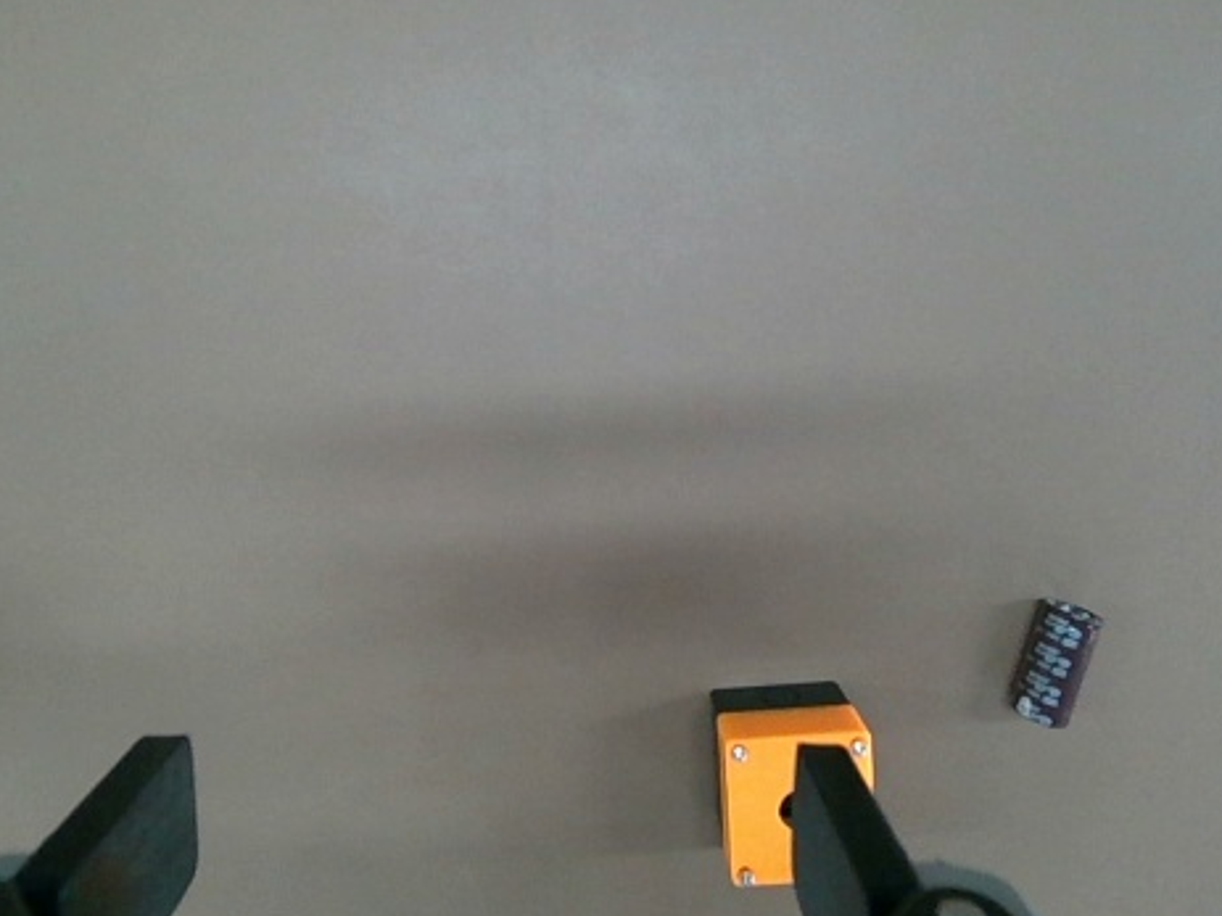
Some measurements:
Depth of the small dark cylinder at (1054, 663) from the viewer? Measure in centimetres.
52.7
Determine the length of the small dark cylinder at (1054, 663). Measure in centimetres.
6.7
